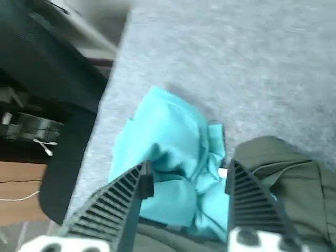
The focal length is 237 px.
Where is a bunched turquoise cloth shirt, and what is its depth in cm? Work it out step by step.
Pixel: (168, 152)
Opposite edges: (158, 222), (199, 110)
Size in the image = √((199 − 158)² + (222 − 110)²) = 119 px
Real size ≈ 12.6 cm
Depth = focal length × real size ÷ size in the image = 237 × 12.6 ÷ 119 = 25.1 cm
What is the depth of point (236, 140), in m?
0.274
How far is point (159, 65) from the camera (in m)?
0.353
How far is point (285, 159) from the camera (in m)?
0.229
